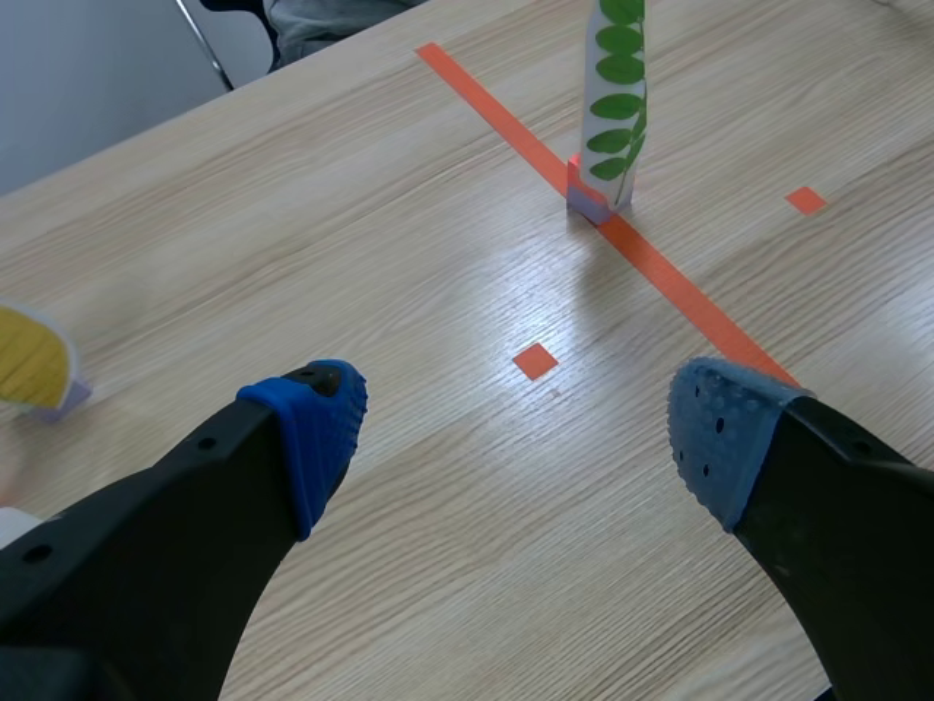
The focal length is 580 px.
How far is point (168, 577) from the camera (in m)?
0.077
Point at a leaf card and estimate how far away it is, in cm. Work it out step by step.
Position in the image: (613, 91)
Edges: (586, 103), (645, 106)
Apparent size = √((645 − 586)² + (106 − 103)²) = 59 px
True size ≈ 3.4 cm
Distance from the camera = focal length × true size / apparent size = 580 × 3.4 / 59 = 33.4 cm
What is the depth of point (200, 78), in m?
0.814
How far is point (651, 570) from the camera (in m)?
0.279
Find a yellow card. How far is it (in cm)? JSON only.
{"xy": [29, 361], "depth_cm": 32.2}
